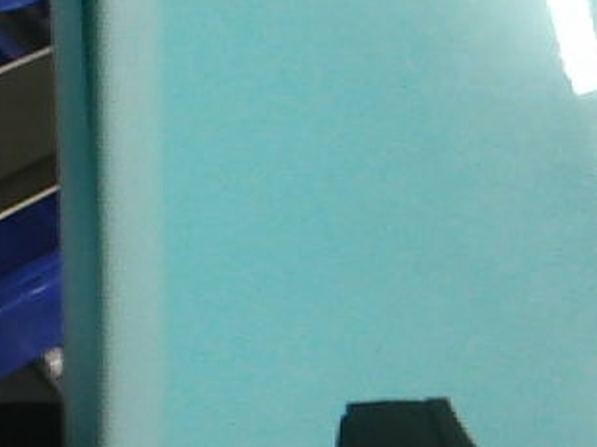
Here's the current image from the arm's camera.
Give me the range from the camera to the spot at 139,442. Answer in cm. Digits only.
8.9

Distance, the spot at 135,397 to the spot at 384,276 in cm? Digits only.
9.8

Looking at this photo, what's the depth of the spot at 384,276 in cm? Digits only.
18.4

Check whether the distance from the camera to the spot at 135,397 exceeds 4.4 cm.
Yes

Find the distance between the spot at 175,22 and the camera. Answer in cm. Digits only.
16.0

